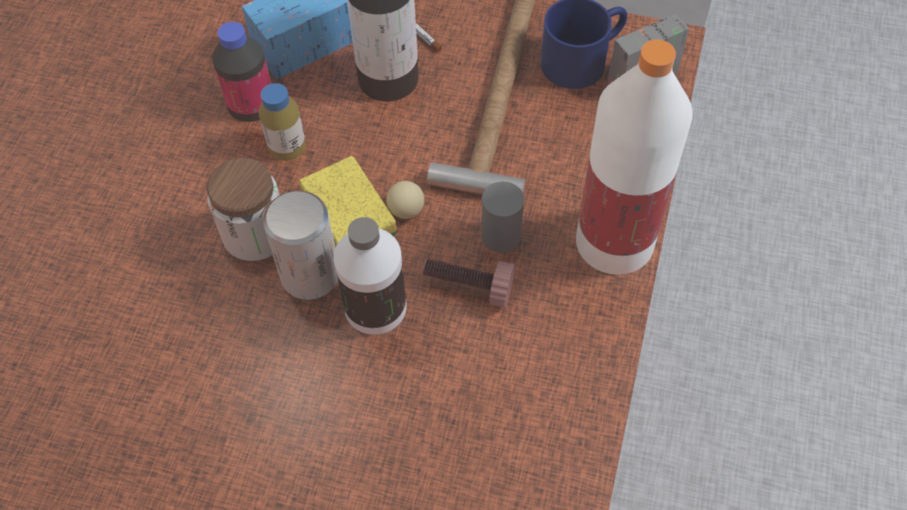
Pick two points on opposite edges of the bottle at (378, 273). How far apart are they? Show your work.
Actual size ≈ 6.6 cm
Edges: (338, 282), (402, 269)
Apparent size = sqrt((402 - 338)^2 + (282 - 269)^2) = 65 px
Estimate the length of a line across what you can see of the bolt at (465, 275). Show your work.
Actual size ≈ 9.9 cm
Edges: (424, 266), (511, 286)
Apparent size = sqrt((511 - 424)^2 + (286 - 266)^2) = 89 px
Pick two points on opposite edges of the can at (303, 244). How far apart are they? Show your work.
Actual size ≈ 6.3 cm
Edges: (273, 254), (332, 235)
Apparent size = sqrt((332 - 273)^2 + (254 - 235)^2) = 62 px
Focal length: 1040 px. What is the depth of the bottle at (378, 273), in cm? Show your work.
Depth = focal length * actual size / apparent size = 1040 * 6.6 / 65 = 105.6 cm
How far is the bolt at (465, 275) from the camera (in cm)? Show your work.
Depth = focal length * actual size / apparent size = 1040 * 9.9 / 89 = 115.7 cm
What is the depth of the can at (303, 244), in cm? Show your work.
Depth = focal length * actual size / apparent size = 1040 * 6.3 / 62 = 105.7 cm
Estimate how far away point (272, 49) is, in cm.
125.3
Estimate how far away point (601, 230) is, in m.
1.087
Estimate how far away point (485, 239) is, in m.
1.159
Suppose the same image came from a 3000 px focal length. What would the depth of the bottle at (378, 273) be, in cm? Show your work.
Depth = focal length * actual size / apparent size = 3000 * 6.6 / 65 = 304.6 cm
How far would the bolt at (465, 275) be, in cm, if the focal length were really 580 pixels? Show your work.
Depth = focal length * actual size / apparent size = 580 * 9.9 / 89 = 64.5 cm
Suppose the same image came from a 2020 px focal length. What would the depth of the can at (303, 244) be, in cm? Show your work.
Depth = focal length * actual size / apparent size = 2020 * 6.3 / 62 = 205.3 cm
